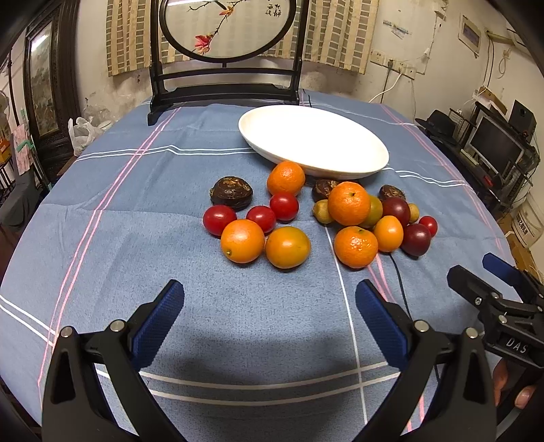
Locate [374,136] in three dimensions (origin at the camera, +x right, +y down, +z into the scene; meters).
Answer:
(0.202, -0.167, 0.337)

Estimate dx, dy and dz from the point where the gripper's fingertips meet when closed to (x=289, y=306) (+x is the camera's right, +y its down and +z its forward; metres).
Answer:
(0.017, 0.032, 0.030)

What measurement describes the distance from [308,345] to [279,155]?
0.664 ft

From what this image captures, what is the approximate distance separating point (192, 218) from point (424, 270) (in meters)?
0.270

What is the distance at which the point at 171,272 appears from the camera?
170mm

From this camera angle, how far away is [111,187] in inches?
9.25

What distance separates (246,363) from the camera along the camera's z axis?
0.128 metres

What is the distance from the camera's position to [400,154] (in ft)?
1.239

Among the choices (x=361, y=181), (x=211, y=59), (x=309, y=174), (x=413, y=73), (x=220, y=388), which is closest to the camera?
(x=220, y=388)

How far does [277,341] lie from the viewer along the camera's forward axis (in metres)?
0.141

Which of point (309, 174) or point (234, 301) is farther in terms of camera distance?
point (309, 174)

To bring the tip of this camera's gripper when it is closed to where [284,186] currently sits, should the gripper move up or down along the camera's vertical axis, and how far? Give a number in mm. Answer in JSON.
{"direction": "up", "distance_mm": 74}

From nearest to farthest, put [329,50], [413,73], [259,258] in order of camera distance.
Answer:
[259,258]
[329,50]
[413,73]

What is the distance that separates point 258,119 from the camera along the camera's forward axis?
35.4 centimetres

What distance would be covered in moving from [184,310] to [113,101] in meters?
1.467

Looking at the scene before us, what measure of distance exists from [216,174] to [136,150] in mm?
179

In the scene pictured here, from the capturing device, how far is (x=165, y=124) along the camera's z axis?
36.6 centimetres

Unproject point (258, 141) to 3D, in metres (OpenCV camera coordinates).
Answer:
(-0.016, -0.133, 0.320)

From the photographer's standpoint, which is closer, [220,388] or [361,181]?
[220,388]

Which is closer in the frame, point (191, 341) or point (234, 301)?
point (191, 341)

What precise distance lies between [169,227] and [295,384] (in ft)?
0.612

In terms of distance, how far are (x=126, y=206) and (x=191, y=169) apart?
10.3 cm

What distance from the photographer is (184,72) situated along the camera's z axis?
0.367m

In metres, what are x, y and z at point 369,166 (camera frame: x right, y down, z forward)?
(0.162, -0.093, 0.300)

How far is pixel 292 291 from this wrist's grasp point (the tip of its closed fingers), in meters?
0.050

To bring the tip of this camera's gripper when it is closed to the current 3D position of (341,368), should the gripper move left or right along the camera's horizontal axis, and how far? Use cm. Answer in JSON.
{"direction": "right", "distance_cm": 5.6}

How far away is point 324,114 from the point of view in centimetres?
39.3
